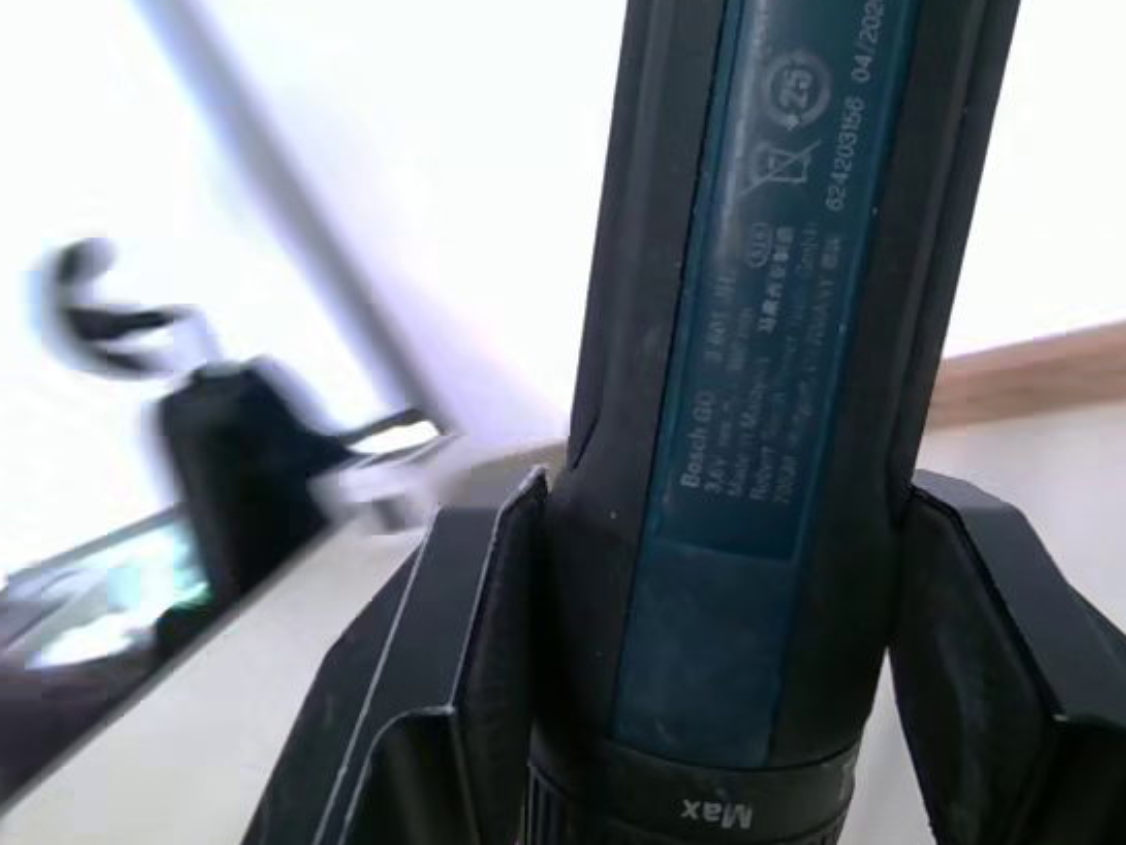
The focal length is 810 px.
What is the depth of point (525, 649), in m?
0.076
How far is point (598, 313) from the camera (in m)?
0.072
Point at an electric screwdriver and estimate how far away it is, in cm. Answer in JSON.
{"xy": [798, 137], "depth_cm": 6.3}
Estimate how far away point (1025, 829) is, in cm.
6.2
